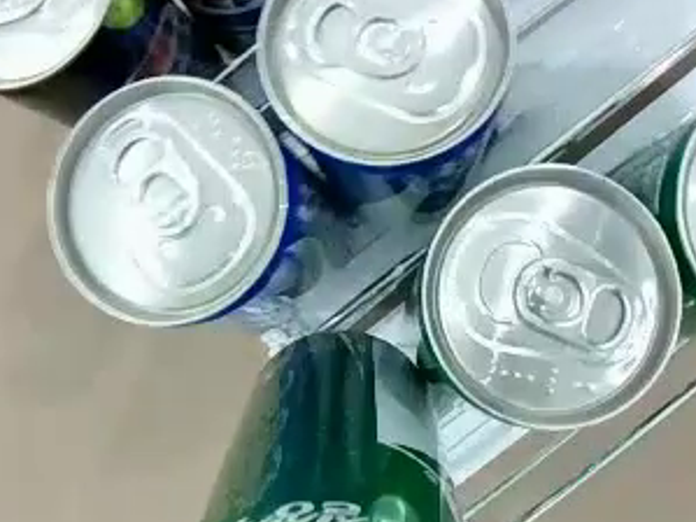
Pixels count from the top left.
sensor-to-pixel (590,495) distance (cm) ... 29.3
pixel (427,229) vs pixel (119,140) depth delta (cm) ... 12.8
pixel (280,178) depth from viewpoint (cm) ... 16.5
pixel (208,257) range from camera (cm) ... 16.8
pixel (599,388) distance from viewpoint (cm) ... 15.7
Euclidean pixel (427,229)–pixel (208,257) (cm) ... 14.4
